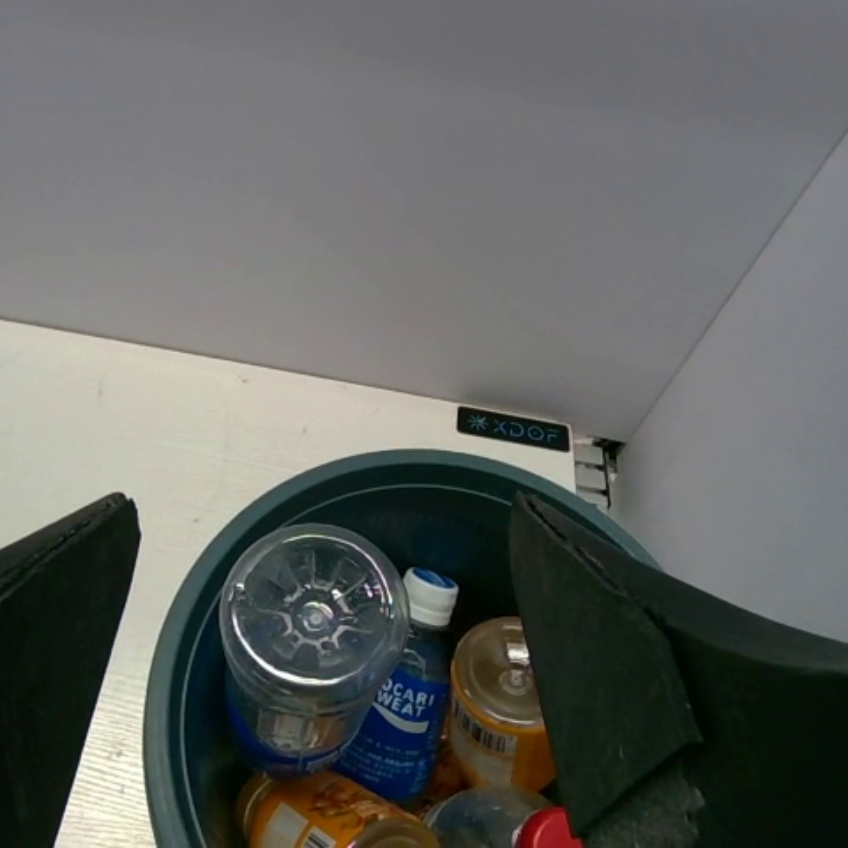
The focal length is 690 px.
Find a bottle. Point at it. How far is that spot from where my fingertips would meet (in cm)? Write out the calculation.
Where the fingertips would meet: at (322, 511), depth ≈ 14.9 cm
Bottle: at (313, 617), depth ≈ 23.6 cm
Ahead = object depth - fingertip depth = 23.6 - 14.9 = 8.7 cm
Right of the fingertips ≈ -0.7 cm
Down from the fingertips ≈ 4.6 cm
Straight-line distance = sqrt(ahead^2 + right^2 + down^2) = sqrt(8.7^2 + (-0.7)^2 + 4.6^2) = 9.9 cm
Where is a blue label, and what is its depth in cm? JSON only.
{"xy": [389, 758], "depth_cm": 35.0}
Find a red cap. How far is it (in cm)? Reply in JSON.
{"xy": [550, 820], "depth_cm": 25.3}
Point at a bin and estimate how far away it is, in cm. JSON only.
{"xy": [431, 507], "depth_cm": 34.7}
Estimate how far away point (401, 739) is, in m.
0.348
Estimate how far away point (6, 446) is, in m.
0.596
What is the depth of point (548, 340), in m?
0.610
